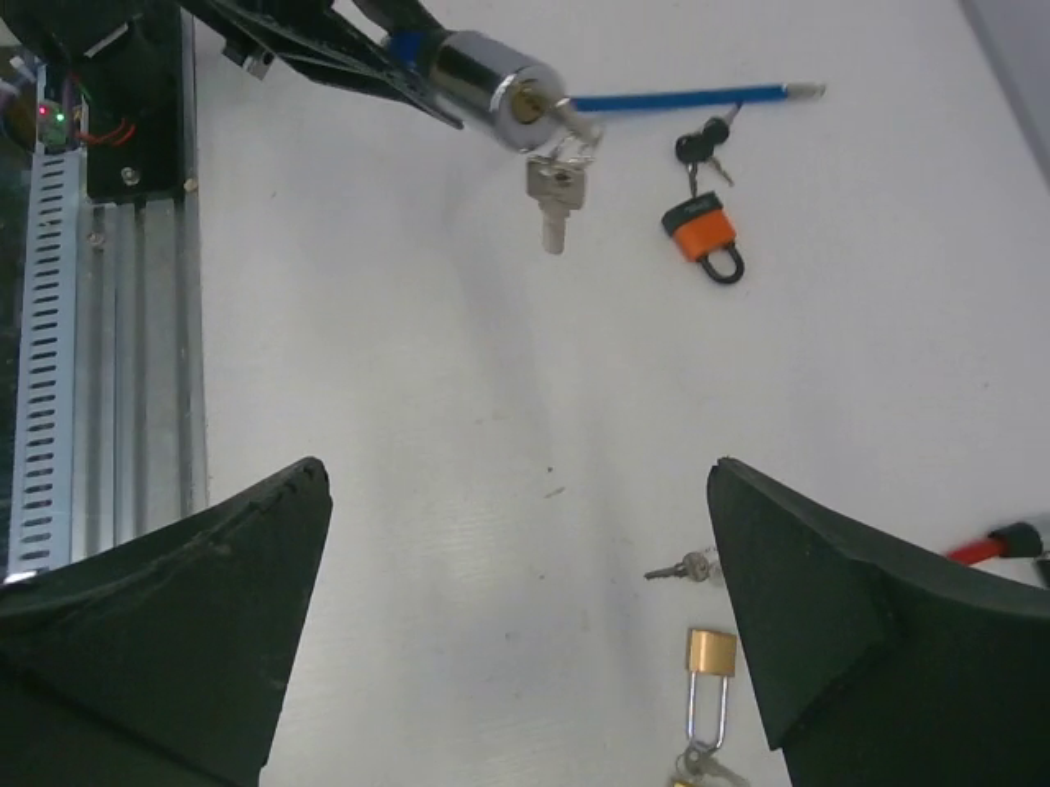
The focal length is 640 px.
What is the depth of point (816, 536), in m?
0.097
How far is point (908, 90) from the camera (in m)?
0.565
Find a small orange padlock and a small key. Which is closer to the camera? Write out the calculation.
Small orange padlock: pixel (698, 225), depth ~ 48.6 cm
Small key: pixel (694, 566), depth ~ 42.9 cm
Comparison: 42.9 < 48.6
Closer to the camera: small key
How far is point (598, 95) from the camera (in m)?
0.544
